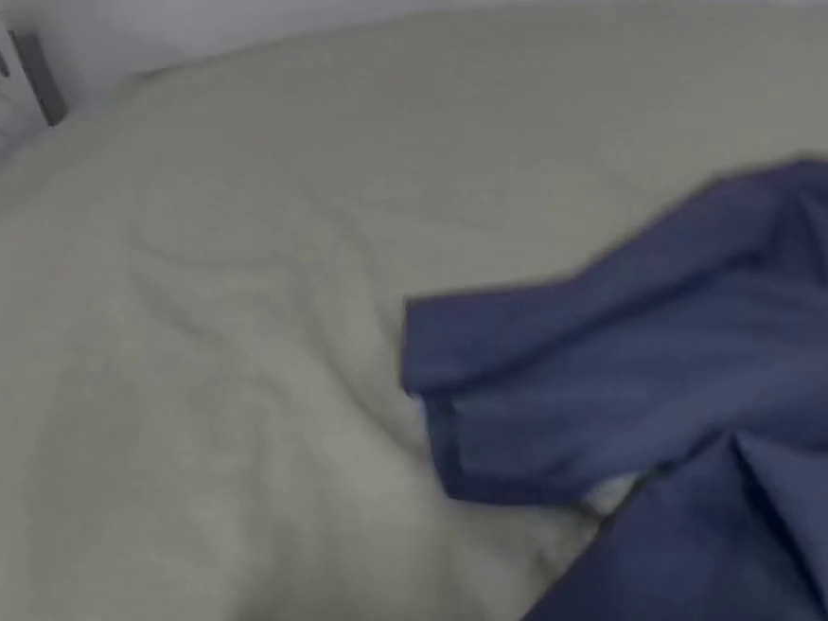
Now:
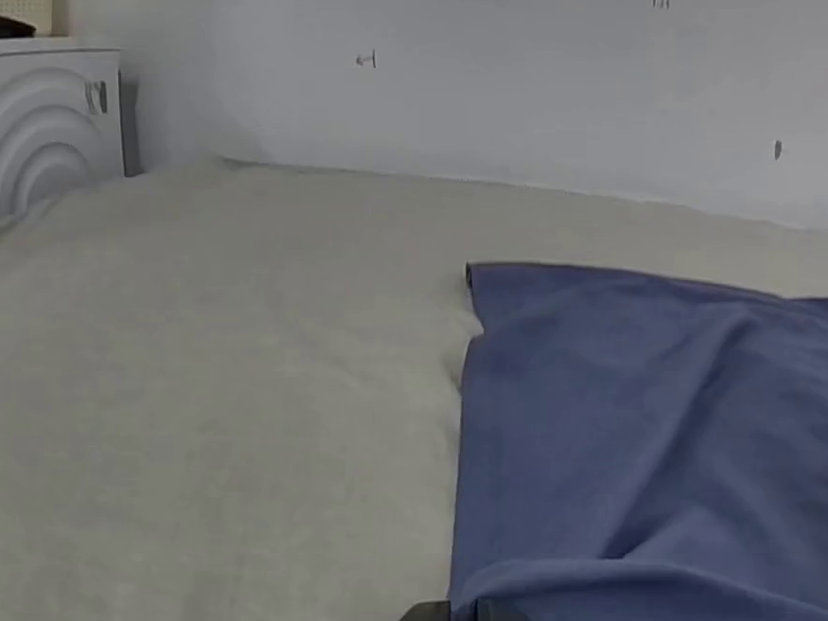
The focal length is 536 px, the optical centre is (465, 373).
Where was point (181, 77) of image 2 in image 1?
[76, 7]
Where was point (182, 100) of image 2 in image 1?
[85, 29]
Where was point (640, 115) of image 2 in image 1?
out of view
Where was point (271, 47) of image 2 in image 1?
out of view
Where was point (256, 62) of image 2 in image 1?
out of view
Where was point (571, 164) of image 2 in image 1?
out of view
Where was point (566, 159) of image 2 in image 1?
out of view
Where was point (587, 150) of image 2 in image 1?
out of view
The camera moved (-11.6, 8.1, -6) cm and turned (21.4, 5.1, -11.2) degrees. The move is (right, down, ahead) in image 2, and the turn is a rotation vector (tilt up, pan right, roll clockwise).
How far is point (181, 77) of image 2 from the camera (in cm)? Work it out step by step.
Same point in image 1: (76, 7)
Lens distortion: too large to triangulate
Estimated depth ≈ 109.7 cm
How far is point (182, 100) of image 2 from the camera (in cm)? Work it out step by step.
Same point in image 1: (85, 29)
Lens distortion: too large to triangulate
Estimated depth ≈ 112.3 cm
